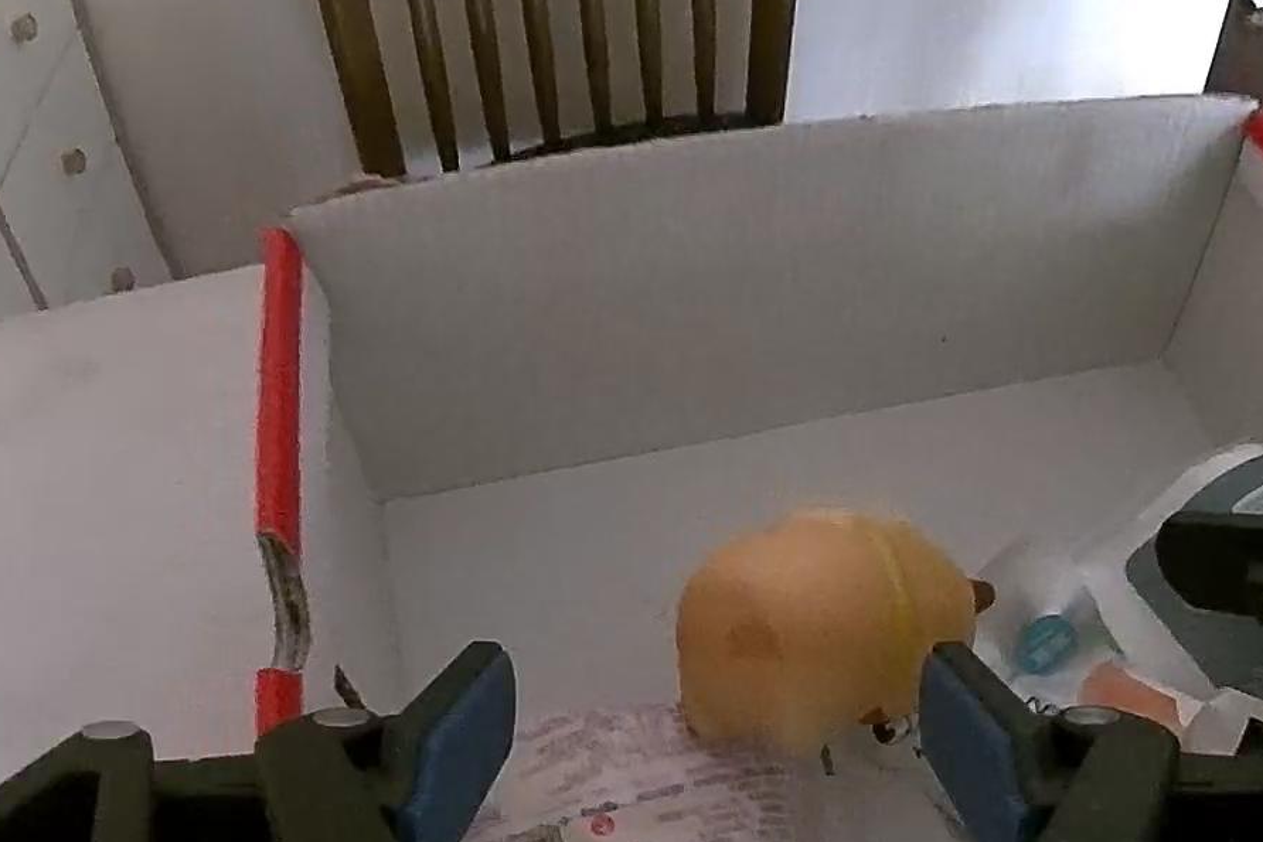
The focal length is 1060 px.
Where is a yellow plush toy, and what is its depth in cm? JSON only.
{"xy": [803, 633], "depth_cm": 19.7}
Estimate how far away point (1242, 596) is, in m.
0.160
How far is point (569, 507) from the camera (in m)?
0.310
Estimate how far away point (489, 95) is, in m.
0.932
